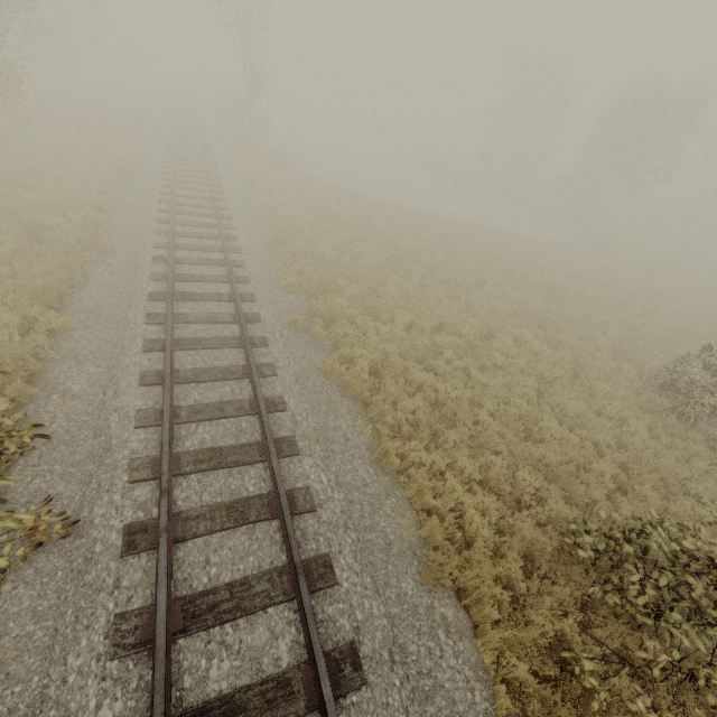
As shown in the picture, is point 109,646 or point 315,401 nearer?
point 109,646

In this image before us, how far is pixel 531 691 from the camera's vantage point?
4.68m

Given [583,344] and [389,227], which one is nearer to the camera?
[583,344]

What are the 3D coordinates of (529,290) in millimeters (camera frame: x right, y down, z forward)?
(7506, -2978, 15750)

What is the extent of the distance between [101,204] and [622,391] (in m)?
18.2

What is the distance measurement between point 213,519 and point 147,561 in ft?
2.78

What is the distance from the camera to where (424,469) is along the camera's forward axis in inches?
268

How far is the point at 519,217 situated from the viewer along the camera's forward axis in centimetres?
3072

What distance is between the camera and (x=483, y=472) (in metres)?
7.15

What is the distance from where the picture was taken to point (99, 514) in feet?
15.6

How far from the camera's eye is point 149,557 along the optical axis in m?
4.47

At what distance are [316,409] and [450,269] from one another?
1021 cm

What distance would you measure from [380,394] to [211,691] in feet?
19.2

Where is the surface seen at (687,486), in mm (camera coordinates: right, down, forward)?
(7603, 2966, 8289)

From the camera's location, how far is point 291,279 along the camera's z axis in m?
10.7

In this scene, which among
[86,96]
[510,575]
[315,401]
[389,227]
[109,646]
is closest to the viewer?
[109,646]

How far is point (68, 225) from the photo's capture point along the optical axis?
10.8m

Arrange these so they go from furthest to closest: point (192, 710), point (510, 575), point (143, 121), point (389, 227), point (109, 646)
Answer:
point (143, 121) → point (389, 227) → point (510, 575) → point (109, 646) → point (192, 710)

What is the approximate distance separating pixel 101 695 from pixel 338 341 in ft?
24.0

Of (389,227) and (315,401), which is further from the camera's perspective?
(389,227)

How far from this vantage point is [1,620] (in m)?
3.84
